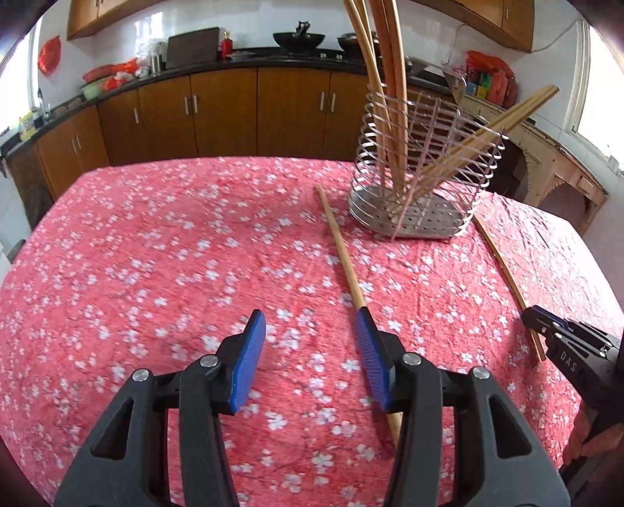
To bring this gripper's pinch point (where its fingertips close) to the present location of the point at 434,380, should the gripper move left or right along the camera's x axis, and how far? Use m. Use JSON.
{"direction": "right", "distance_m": 0.040}

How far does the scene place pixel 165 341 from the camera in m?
0.134

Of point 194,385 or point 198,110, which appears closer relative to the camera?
point 194,385

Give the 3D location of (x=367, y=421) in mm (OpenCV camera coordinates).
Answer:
(33, 99, 114)

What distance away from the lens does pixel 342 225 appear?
0.765 ft

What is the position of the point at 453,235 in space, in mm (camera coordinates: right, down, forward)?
(156, -20, 231)

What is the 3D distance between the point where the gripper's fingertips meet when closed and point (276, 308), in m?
0.041

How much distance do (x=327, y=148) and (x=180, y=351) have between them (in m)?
1.372

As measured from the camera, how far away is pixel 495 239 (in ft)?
0.829

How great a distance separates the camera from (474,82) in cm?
120.7

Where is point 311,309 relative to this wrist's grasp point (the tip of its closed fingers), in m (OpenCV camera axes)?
(0.001, 0.004, 0.035)

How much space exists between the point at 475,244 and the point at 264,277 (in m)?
0.239

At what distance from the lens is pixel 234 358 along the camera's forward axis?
7.9 centimetres

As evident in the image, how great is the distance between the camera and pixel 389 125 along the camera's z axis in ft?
0.533

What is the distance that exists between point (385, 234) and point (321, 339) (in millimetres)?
120

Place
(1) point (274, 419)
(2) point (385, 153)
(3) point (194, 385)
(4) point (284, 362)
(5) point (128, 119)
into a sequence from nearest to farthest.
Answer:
(3) point (194, 385)
(1) point (274, 419)
(4) point (284, 362)
(2) point (385, 153)
(5) point (128, 119)

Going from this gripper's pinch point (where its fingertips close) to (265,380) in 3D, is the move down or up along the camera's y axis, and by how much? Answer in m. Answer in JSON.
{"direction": "down", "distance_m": 0.041}

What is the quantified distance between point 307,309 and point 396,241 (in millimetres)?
116

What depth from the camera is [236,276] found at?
179 mm

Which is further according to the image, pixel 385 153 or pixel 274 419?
pixel 385 153

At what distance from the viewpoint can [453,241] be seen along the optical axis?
9.31 inches

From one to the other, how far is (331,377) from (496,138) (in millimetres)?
251

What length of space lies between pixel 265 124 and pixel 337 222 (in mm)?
1200

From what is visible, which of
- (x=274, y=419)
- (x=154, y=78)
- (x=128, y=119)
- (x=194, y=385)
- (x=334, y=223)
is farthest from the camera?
(x=128, y=119)

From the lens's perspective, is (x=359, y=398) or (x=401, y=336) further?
(x=401, y=336)

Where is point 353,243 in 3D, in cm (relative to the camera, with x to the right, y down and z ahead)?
(3.8, -0.9, 21.7)

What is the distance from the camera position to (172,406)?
0.201 feet
